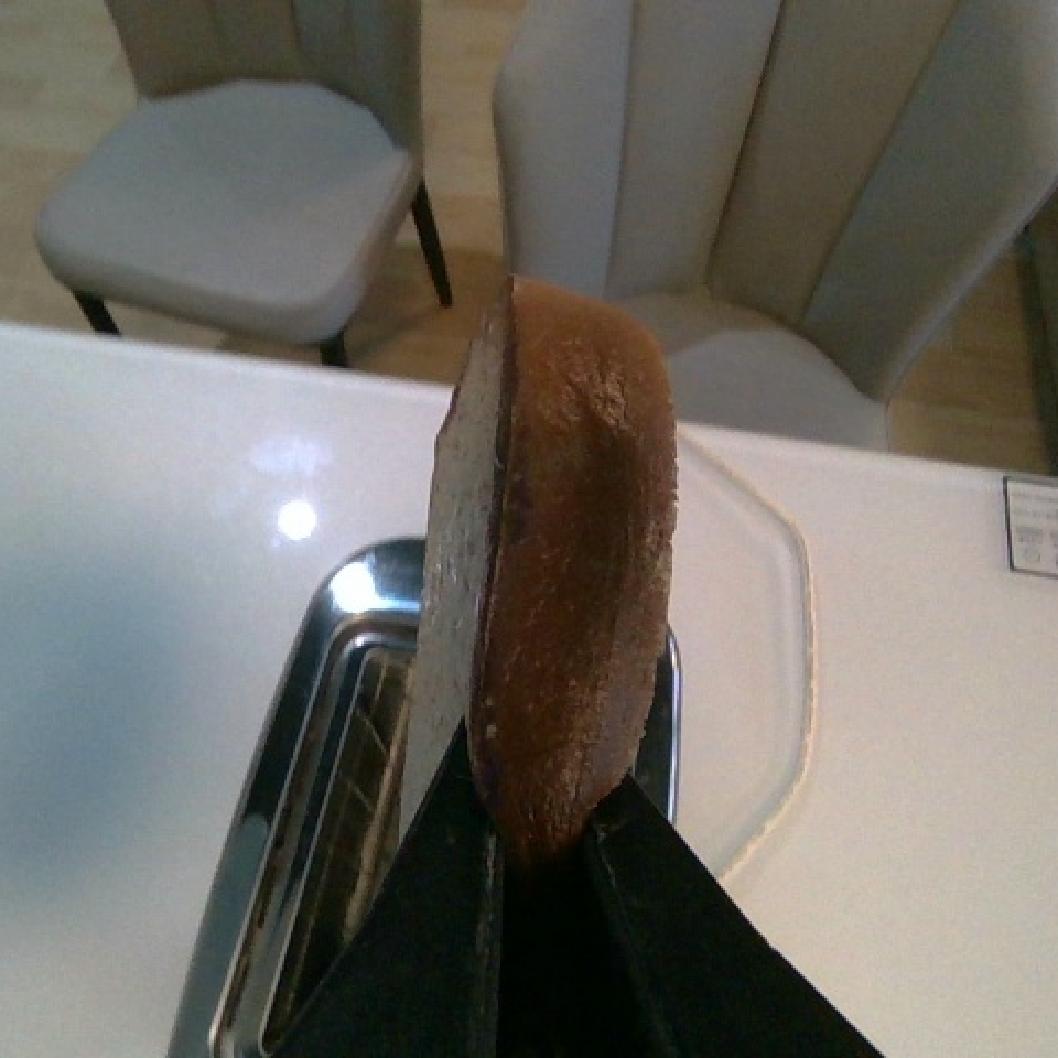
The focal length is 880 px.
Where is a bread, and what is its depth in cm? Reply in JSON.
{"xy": [552, 516], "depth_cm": 7.7}
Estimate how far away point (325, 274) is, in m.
1.087
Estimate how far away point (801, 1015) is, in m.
0.059
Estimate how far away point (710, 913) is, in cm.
6.7
